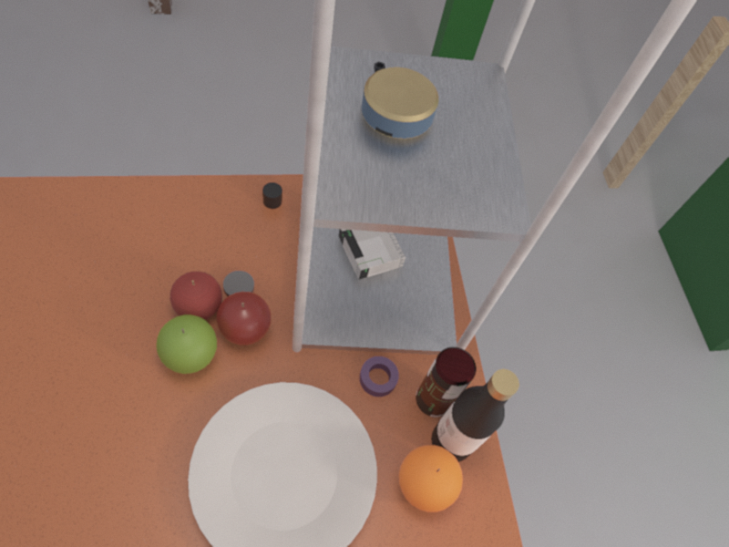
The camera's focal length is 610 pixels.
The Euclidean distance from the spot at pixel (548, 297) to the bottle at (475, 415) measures 141.9 cm.
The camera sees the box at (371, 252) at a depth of 94.7 cm.
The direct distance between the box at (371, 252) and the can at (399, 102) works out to 31.7 cm.
